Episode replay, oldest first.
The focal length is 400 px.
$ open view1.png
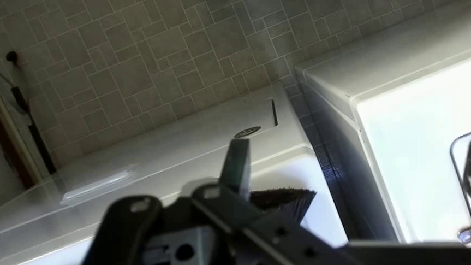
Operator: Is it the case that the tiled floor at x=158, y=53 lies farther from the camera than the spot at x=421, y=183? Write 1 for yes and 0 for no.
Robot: 1
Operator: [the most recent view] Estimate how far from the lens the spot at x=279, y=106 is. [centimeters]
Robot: approx. 86.1 centimeters
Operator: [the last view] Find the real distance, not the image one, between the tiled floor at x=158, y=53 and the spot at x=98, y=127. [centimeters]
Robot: approx. 32.5 centimeters
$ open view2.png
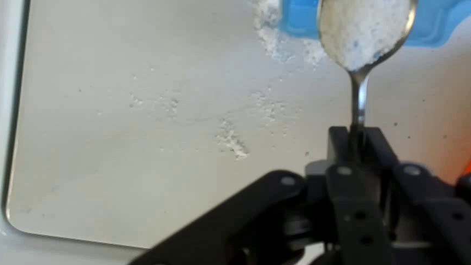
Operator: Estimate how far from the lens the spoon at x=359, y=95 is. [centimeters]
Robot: approx. 16.1 centimeters
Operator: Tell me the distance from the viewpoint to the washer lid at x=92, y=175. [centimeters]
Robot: approx. 23.8 centimeters
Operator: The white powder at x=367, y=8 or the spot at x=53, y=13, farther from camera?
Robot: the spot at x=53, y=13
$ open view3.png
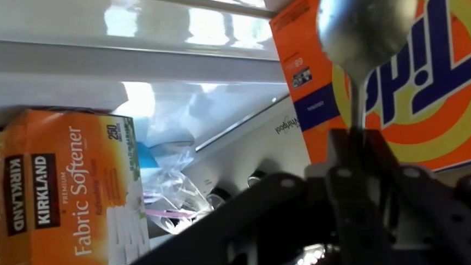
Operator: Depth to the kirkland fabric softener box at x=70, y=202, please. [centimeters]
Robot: approx. 45.6 centimeters
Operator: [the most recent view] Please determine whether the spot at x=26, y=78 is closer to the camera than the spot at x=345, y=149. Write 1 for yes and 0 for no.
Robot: 0
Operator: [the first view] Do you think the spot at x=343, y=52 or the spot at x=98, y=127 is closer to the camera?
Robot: the spot at x=343, y=52
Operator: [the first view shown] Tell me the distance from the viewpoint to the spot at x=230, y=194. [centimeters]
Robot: approx. 11.8 centimeters
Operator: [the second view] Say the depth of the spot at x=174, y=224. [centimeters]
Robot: approx. 25.8 centimeters
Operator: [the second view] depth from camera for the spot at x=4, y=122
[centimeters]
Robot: approx. 22.2 centimeters
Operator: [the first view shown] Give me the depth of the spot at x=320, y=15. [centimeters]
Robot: approx. 131.4 centimeters
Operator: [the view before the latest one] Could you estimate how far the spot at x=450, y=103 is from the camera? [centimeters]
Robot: approx. 23.4 centimeters
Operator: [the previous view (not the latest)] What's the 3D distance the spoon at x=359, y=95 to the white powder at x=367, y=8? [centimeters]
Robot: approx. 3.6 centimeters
